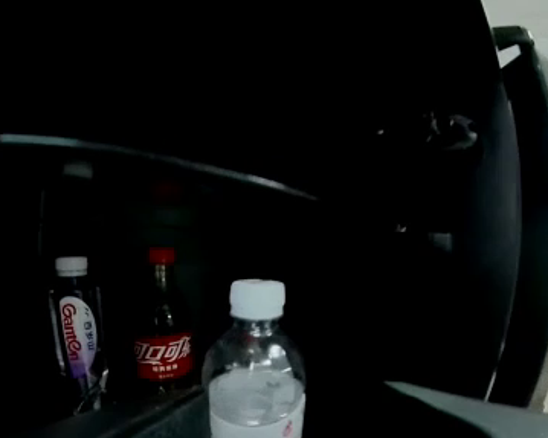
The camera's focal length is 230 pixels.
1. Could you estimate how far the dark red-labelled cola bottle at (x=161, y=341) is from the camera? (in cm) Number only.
19.9
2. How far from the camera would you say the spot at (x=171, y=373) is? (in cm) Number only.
19.3
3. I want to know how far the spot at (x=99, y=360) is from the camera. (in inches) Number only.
7.2
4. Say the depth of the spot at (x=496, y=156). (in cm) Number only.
13.7
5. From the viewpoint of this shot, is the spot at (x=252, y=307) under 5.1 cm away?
no
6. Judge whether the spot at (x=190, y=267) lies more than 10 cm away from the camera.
yes
